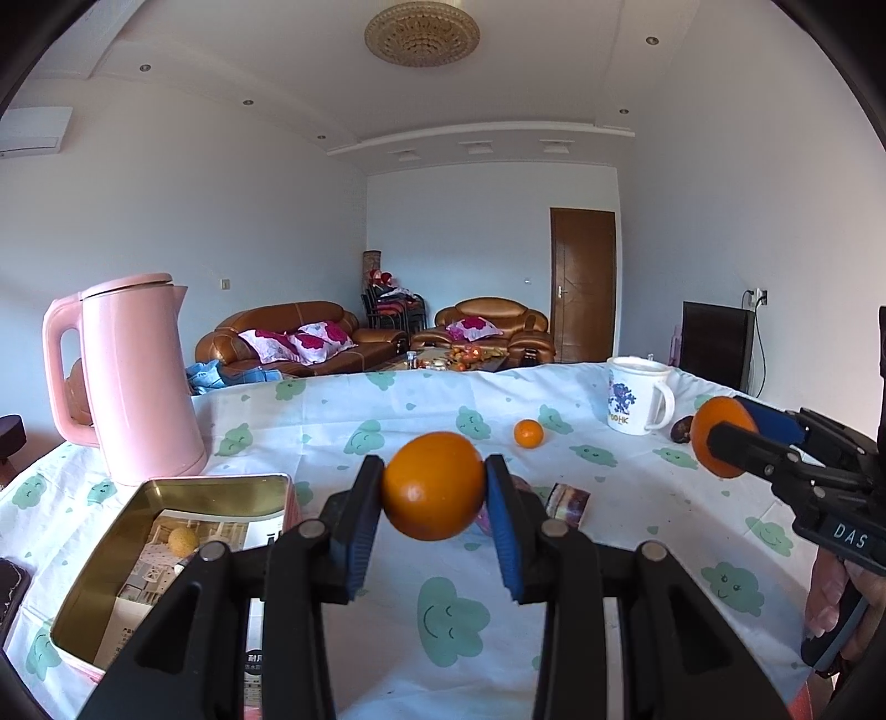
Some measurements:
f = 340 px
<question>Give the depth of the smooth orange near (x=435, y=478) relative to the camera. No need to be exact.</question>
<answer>10 cm.</answer>
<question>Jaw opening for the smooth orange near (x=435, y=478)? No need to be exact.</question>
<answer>3 cm.</answer>
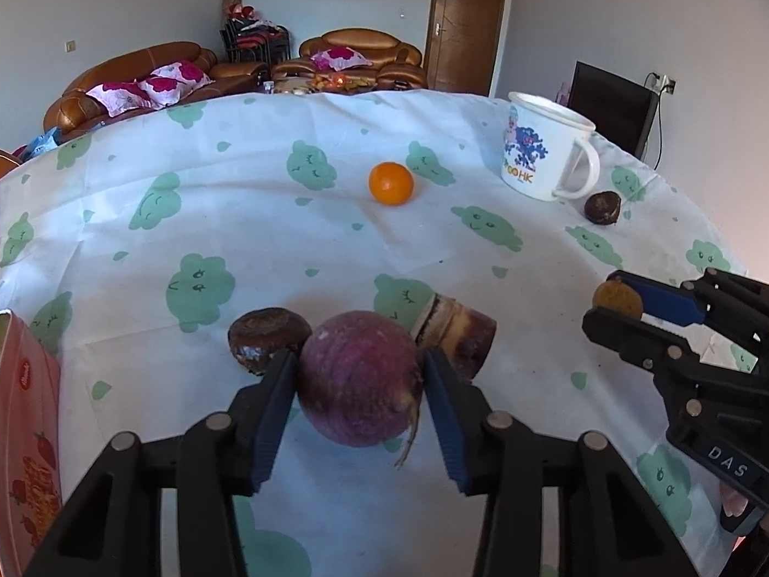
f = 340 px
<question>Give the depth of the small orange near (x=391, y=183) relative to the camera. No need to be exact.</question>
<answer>26 cm.</answer>
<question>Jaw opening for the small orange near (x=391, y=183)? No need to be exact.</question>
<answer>4 cm.</answer>
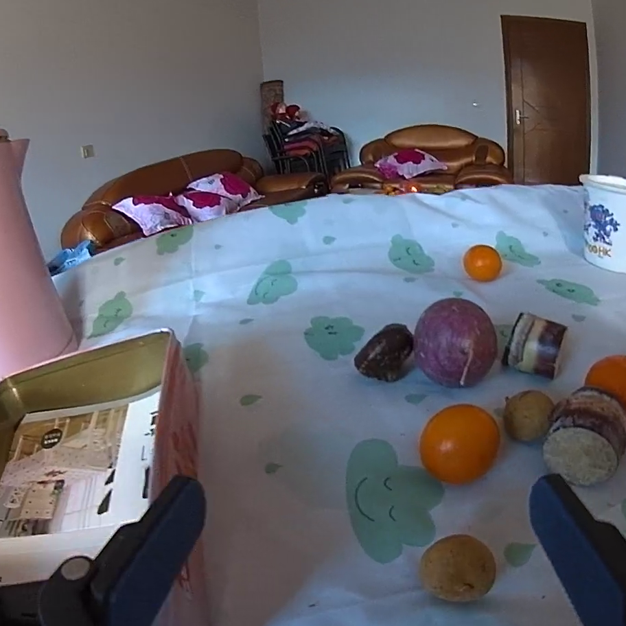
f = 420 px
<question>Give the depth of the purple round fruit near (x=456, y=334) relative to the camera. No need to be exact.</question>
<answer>22 cm.</answer>
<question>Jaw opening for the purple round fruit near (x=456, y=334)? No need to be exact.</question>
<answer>5 cm.</answer>
